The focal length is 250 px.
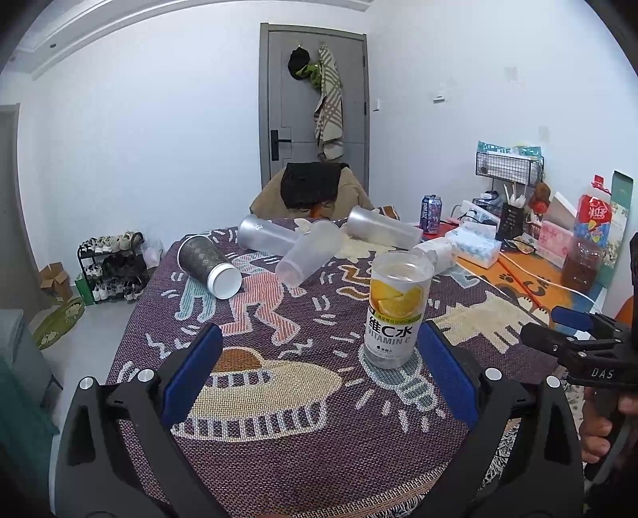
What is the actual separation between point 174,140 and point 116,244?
90.4 centimetres

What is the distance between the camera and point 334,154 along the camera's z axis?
5.671 ft

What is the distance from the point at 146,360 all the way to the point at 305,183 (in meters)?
1.035

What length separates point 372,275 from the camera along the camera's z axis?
23.1 cm

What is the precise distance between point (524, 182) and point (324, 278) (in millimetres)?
763

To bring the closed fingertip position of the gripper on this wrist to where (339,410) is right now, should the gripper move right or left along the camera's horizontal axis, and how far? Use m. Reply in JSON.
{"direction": "right", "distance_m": 0.021}

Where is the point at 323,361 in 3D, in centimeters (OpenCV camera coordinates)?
(0.6, 13.0, 28.2)

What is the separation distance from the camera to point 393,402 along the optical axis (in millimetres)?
222

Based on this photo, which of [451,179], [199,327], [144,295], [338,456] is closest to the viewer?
[338,456]

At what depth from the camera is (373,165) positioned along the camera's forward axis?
6.254ft

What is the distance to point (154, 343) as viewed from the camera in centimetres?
27.4

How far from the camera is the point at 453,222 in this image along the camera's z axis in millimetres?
811

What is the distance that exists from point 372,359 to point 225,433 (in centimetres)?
18.4

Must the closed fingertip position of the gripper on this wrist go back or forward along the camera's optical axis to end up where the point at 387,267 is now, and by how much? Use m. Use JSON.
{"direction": "forward", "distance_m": 0.097}

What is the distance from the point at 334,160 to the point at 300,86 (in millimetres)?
665

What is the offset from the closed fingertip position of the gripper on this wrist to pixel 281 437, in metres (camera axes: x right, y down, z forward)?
(-0.036, 0.140, 0.056)

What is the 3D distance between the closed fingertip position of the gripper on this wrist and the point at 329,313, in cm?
24.5

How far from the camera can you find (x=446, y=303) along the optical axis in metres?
0.377

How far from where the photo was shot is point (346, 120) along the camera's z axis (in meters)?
1.763

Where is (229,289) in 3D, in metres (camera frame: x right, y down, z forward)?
(-0.156, 0.059, 0.402)

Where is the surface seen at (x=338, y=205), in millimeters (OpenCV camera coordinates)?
(88, -230, 1099)

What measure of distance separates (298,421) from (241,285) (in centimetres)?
29.1

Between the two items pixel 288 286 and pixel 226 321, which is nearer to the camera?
pixel 226 321

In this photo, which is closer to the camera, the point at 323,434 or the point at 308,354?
the point at 323,434

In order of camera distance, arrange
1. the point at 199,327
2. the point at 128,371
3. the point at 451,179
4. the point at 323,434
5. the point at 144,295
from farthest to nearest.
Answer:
the point at 451,179 → the point at 144,295 → the point at 199,327 → the point at 128,371 → the point at 323,434

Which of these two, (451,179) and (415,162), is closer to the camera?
(451,179)

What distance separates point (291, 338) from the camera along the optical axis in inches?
12.64
